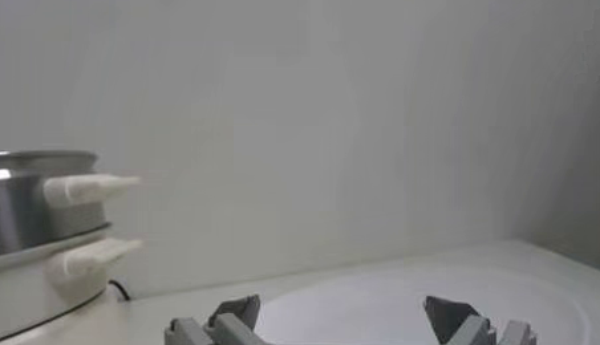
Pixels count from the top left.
<question>How far away does pixel (1, 8) sit from the point where this was shot (centimeters)? Roughly is fine.</question>
<answer>71 centimetres</answer>
<question>Camera-to-pixel (162, 321) range (centimeters)? Roughly is fine.</question>
<answer>58 centimetres</answer>
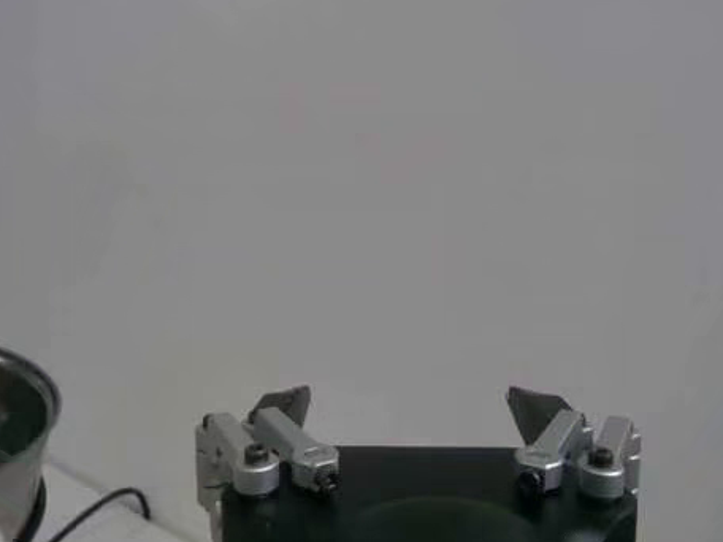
<question>How far away does pixel (328, 186) sit from the point where this was shot (centimeters)? Roughly is fine.</question>
<answer>49 centimetres</answer>
<question>Camera-to-pixel (492, 18) range (centimeters)? Roughly is fine.</question>
<answer>43 centimetres</answer>
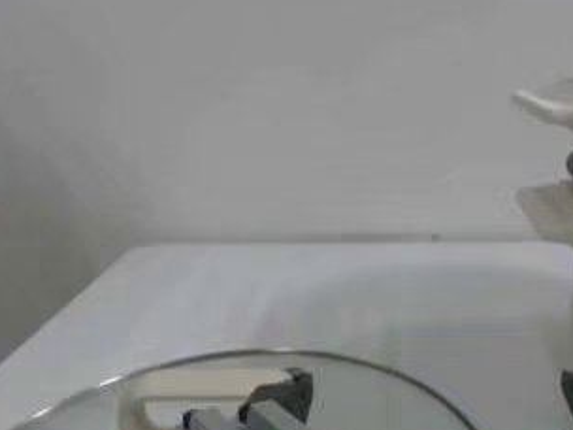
<question>How far away does pixel (532, 400) sit from the point where this was shot (centimeters)? Roughly is fine.</question>
<answer>37 centimetres</answer>
<question>Camera-to-pixel (443, 40) range (centimeters)? Roughly is fine.</question>
<answer>61 centimetres</answer>
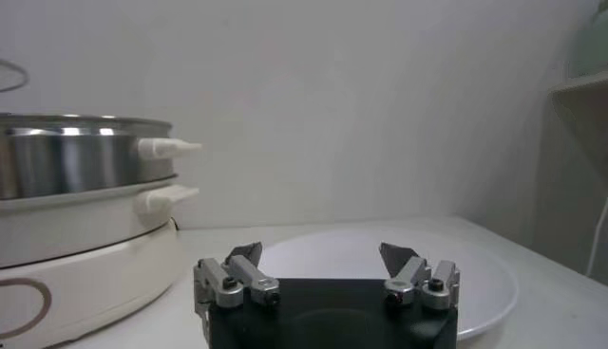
<question>How far away does pixel (333, 62) sit from the point where this was shot (centimeters)? Roughly is fine.</question>
<answer>69 centimetres</answer>
<question>Camera-to-pixel (121, 53) range (centimeters)? Roughly is fine.</question>
<answer>68 centimetres</answer>
